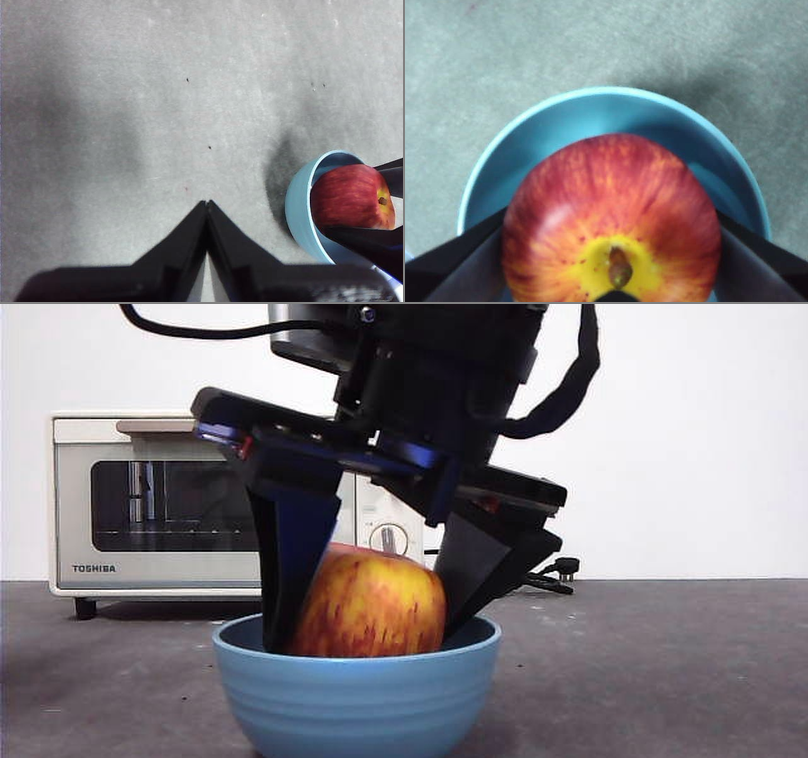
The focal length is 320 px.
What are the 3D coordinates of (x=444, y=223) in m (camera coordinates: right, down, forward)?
(-0.099, 0.044, 0.196)

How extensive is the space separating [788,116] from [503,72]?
162mm

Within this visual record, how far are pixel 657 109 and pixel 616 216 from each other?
2.29 inches

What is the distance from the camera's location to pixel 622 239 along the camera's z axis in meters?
0.086

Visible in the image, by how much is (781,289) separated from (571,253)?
0.053 meters

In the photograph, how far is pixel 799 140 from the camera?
0.165m

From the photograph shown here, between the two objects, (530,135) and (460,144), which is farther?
(460,144)

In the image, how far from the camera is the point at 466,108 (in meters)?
0.194

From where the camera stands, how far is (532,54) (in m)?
0.187

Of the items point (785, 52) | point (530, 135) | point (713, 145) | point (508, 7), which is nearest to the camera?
point (713, 145)

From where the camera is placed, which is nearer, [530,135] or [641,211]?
[641,211]

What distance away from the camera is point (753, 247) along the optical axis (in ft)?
0.303

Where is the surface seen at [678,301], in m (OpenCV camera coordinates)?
(0.020, 0.042, 0.088)

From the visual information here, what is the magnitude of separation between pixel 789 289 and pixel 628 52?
0.459 feet

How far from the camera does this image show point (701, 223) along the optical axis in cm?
9.1

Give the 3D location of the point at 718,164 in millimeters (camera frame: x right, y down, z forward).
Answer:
(47, 6, 133)

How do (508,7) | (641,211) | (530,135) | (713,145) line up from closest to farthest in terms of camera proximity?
(641,211)
(713,145)
(530,135)
(508,7)

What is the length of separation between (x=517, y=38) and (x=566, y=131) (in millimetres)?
70

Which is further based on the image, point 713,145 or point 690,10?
point 690,10

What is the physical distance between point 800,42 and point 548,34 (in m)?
0.138

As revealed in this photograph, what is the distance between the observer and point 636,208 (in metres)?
0.085

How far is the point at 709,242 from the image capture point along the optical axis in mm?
92

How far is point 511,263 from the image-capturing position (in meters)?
0.092
